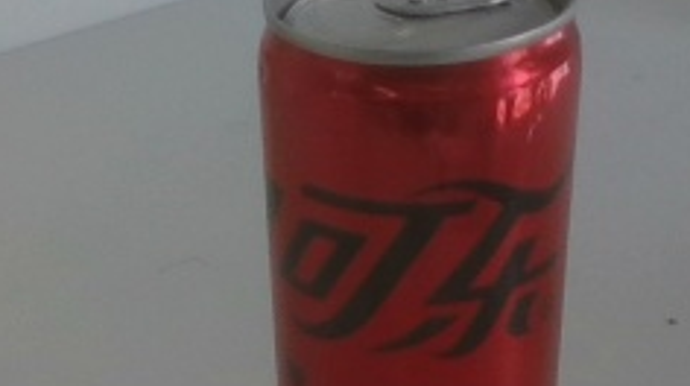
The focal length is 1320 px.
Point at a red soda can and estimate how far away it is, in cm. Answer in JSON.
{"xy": [422, 42], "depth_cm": 21.3}
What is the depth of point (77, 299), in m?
0.422
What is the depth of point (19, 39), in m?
0.616
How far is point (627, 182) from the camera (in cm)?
47.9
